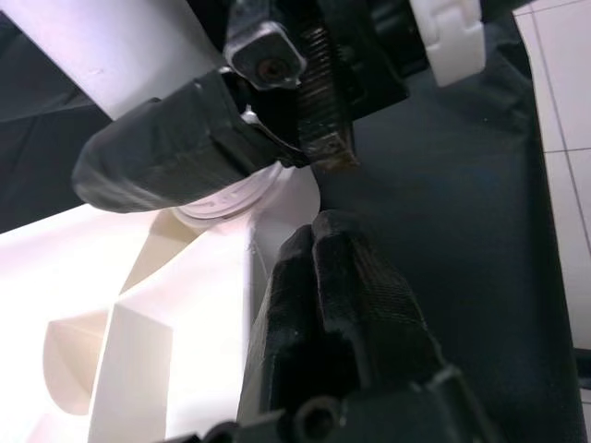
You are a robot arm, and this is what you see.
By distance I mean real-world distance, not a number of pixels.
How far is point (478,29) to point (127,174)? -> About 2.8 inches.
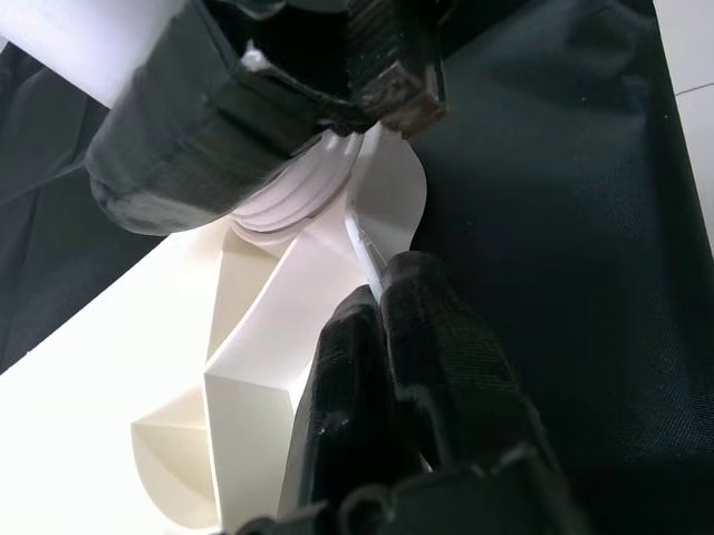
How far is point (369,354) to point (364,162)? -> About 2.1 inches.
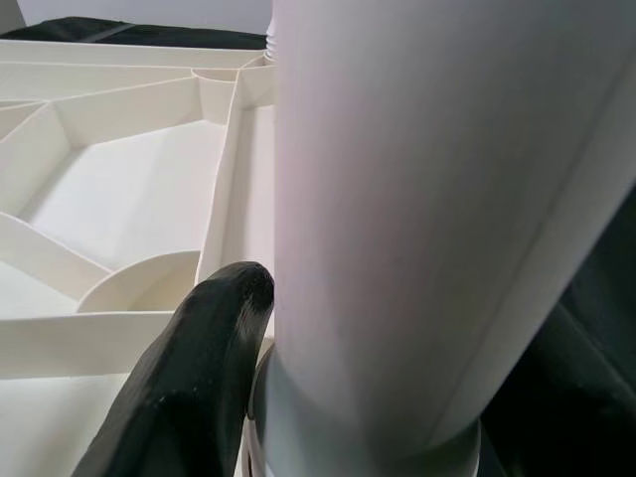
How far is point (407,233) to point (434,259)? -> About 0.2 inches.
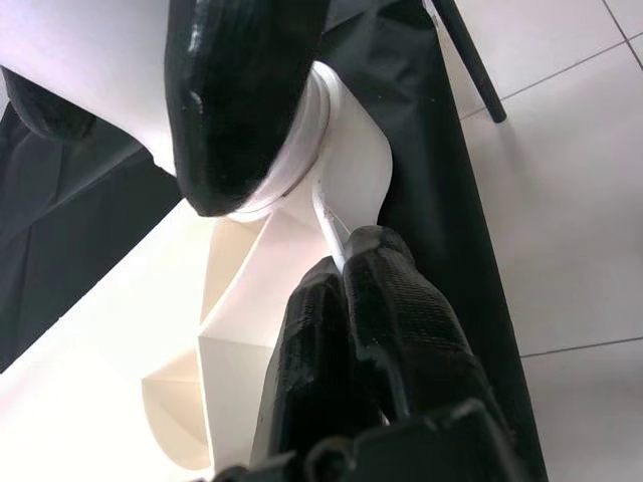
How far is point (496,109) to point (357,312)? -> About 35.0 inches.
